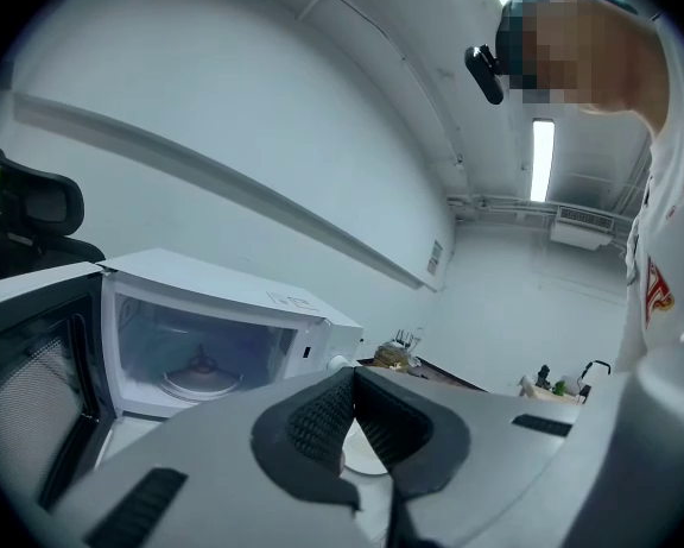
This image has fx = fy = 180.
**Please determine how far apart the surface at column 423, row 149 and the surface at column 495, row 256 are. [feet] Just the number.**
7.4

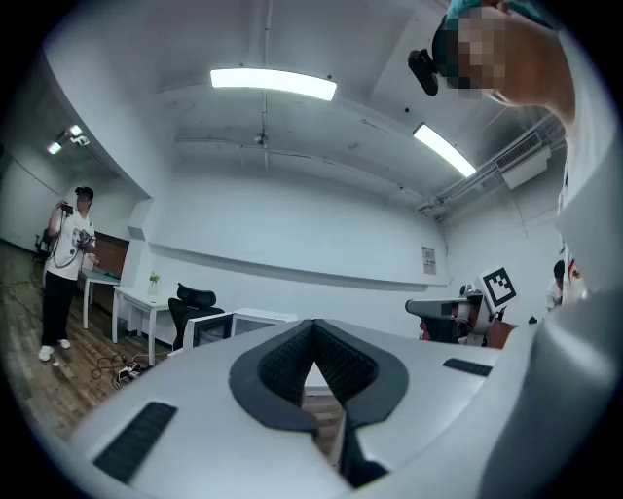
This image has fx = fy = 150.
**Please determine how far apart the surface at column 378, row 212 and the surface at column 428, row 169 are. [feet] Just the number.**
4.1

